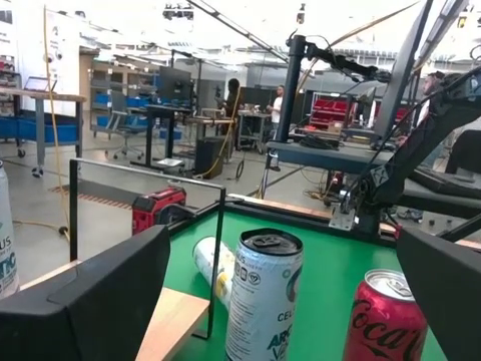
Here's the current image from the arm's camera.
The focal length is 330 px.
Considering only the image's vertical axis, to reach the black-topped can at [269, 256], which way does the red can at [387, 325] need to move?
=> up
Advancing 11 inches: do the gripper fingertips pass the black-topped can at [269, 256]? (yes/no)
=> yes
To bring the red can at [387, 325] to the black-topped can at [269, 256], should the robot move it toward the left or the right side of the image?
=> left
